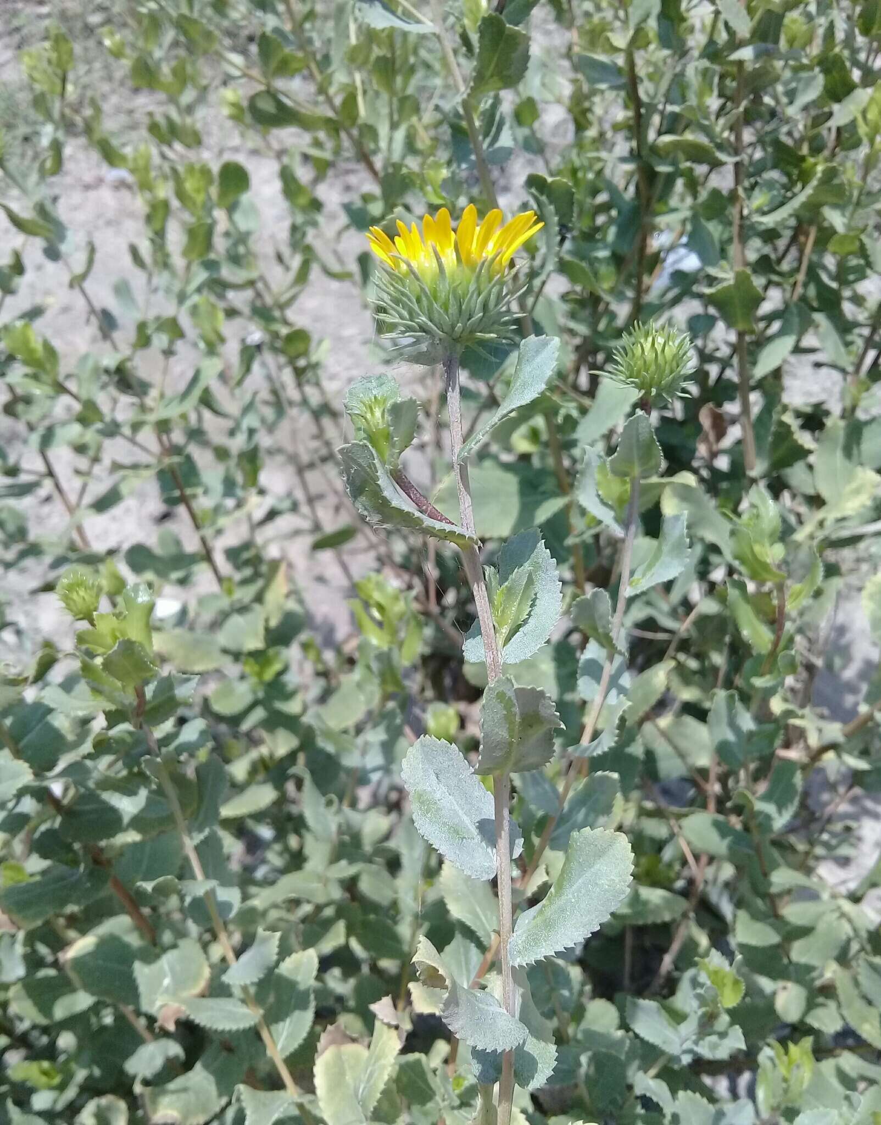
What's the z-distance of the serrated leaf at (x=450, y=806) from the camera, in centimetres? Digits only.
26.5
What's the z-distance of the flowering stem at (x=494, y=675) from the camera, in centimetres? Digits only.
24.4
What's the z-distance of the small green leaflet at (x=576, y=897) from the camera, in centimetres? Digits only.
25.7
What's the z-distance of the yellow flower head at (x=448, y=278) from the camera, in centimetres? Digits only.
24.7
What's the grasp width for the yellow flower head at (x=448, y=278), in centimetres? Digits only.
3.4
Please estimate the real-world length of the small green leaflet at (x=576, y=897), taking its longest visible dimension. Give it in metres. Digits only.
0.031
